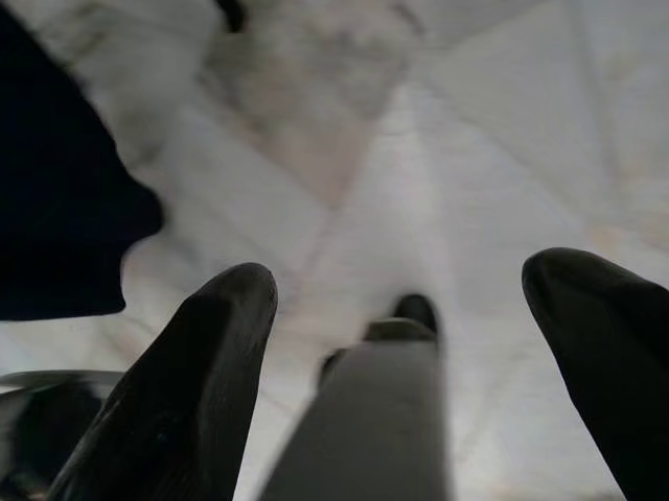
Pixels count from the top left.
Prompt: Along the viewing direction, how far away is the spot at pixel <500, 146> (cm)?
Response: 58.5 cm

Prompt: Using depth, how far is the spot at pixel <359, 278> from the spot at pixel <586, 240> (cm)?
Response: 31.3 cm

Prompt: what depth is the spot at pixel <614, 240> at
In cm, please.
Response: 56.5 cm

Prompt: How far does the camera sit from the spot at pixel <358, 91> (cm)?
Response: 61.8 cm

Prompt: Check: the spot at pixel <359, 278> nearer than 90 cm to camera?
Response: yes

Prompt: Determine whether the spot at pixel <586, 240> is positioned at a distance of less than 23 cm from the camera.
Response: no

Prompt: Please report the distance between the lens and the spot at pixel <398, 70>. In cm, please.
Response: 60.7 cm

Prompt: how far apart the spot at pixel <614, 240> and the spot at pixel <358, 91>
In cm, please.
Response: 40.9 cm

